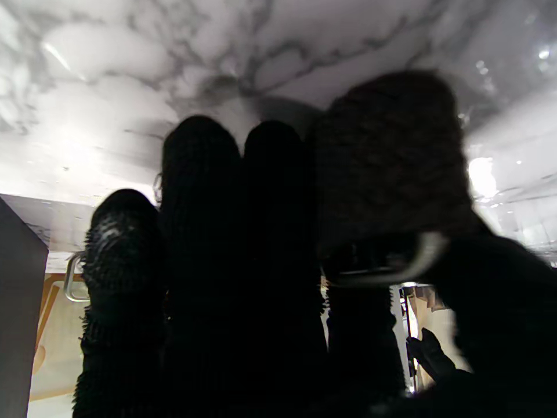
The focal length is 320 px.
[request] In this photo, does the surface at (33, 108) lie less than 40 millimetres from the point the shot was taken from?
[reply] No
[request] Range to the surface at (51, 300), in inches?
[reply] 20.7
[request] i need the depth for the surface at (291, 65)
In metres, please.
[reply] 0.064
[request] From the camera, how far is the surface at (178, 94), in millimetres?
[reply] 71
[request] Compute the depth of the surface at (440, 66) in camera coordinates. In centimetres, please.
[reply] 6.5
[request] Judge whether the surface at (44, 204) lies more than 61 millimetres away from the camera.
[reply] Yes
